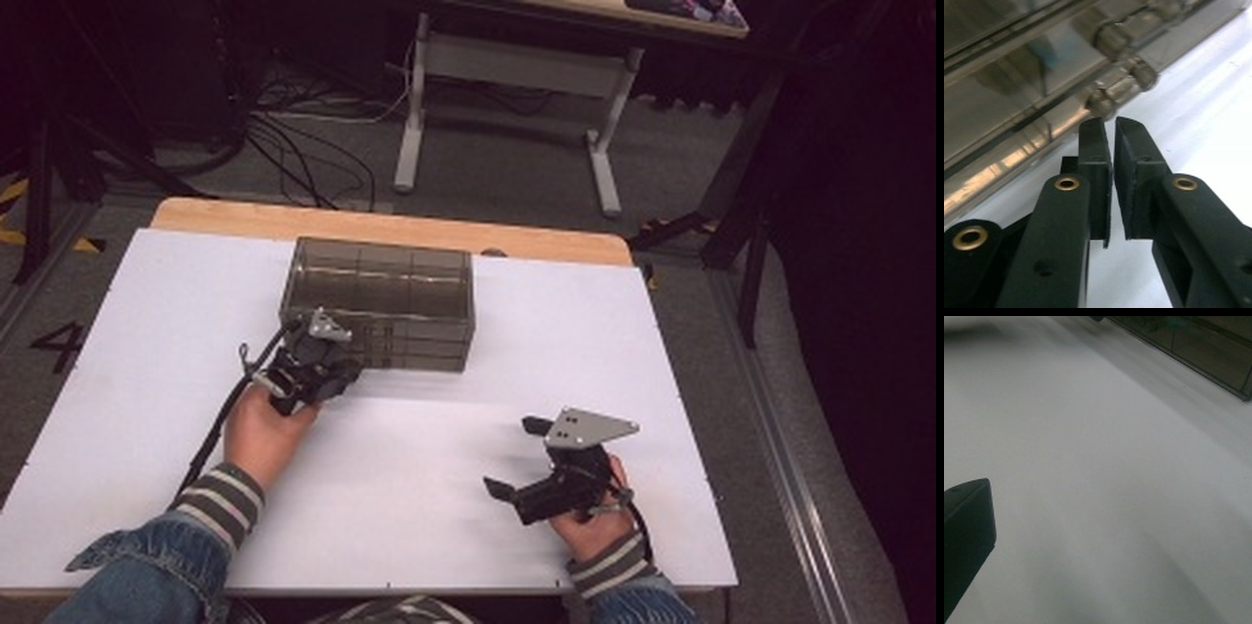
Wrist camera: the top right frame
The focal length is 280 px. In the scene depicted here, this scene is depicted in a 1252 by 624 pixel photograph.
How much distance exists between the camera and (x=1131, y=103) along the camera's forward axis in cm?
14.5

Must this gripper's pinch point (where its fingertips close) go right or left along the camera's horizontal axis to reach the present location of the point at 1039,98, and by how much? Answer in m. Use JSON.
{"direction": "left", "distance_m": 0.026}

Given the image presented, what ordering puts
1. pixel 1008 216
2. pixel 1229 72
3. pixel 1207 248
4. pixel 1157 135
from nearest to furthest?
1. pixel 1207 248
2. pixel 1008 216
3. pixel 1157 135
4. pixel 1229 72

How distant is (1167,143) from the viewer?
0.138m

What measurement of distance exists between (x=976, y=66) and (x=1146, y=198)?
2.20 inches

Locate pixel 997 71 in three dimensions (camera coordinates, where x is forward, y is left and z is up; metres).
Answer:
(0.071, 0.026, 0.021)

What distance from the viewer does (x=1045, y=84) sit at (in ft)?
0.293

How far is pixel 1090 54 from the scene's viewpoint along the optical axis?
94 mm

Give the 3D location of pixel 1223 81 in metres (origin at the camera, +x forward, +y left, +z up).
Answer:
(0.158, -0.070, 0.041)

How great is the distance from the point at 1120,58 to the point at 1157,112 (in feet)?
0.206

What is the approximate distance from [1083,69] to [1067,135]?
3.5 centimetres

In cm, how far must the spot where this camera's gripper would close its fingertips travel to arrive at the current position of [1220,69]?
9.5

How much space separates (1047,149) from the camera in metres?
0.124

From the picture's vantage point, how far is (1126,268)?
113mm

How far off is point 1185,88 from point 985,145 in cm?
11.0

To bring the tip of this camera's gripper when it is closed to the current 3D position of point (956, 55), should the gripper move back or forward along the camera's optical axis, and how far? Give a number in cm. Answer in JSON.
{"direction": "back", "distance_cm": 5.3}

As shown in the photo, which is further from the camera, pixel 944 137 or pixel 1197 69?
pixel 1197 69

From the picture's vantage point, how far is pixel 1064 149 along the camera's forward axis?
123 mm

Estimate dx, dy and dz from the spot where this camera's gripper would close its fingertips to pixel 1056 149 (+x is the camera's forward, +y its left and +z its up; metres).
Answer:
(0.012, 0.025, 0.004)

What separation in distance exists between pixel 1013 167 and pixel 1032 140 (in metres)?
0.016

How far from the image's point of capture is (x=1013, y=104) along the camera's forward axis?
0.086 m

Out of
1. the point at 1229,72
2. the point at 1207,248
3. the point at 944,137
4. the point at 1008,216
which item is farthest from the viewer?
the point at 1229,72

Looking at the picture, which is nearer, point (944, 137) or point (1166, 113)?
point (944, 137)

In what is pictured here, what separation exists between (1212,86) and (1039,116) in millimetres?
103

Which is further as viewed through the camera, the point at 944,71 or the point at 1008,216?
the point at 1008,216

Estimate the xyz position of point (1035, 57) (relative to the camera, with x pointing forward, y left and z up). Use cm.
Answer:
(7.7, 1.7, 2.7)

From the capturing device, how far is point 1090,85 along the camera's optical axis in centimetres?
10.3
